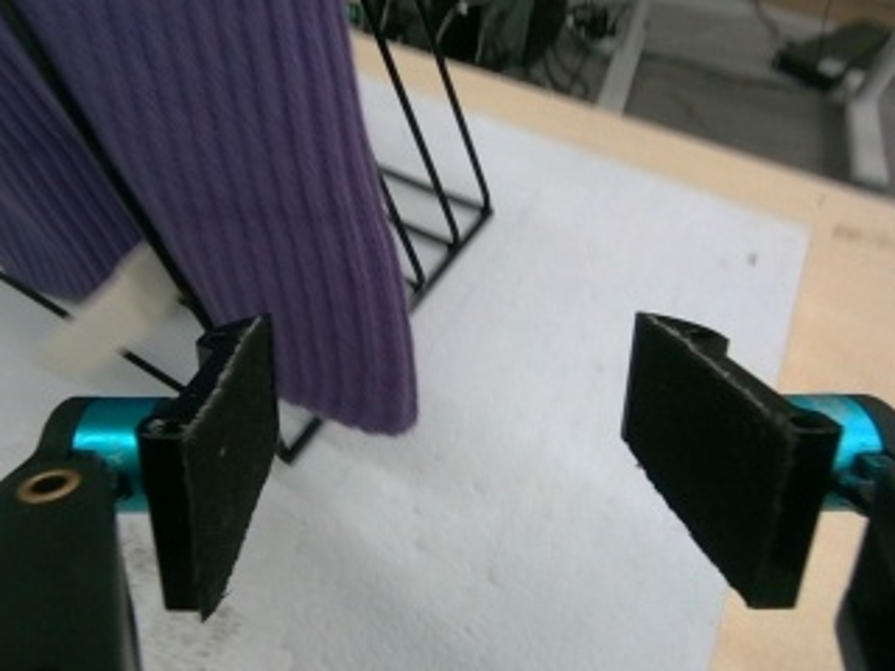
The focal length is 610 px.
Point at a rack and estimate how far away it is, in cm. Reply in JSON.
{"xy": [448, 241], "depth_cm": 28.1}
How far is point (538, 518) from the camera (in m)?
0.197
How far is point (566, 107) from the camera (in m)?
0.383
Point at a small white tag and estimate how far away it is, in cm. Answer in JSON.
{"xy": [130, 303], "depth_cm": 18.2}
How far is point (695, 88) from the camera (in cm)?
159.9
